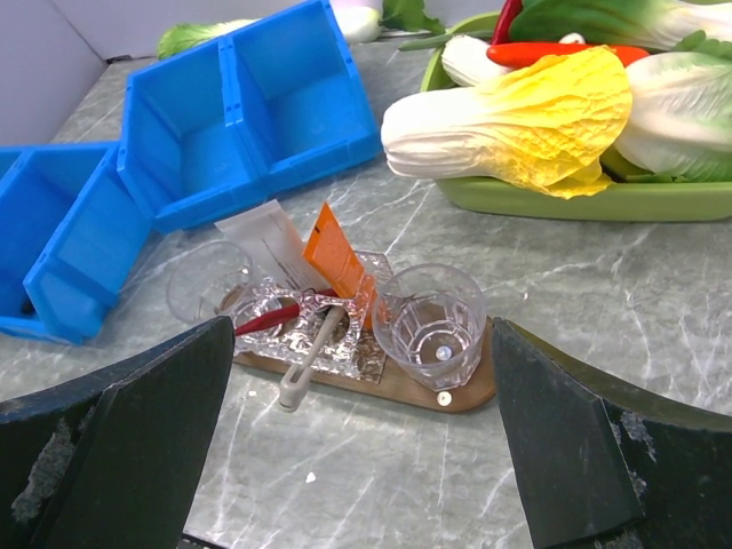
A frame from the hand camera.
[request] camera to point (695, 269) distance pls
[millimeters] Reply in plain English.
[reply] That's 412 millimeters.
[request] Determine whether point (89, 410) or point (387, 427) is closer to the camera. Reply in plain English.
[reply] Point (89, 410), it seems.
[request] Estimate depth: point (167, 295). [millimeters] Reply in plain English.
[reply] That's 545 millimeters.
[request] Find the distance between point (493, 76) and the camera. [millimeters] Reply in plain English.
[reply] The camera is 468 millimeters from point (493, 76).
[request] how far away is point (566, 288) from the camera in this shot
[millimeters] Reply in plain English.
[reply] That's 433 millimeters.
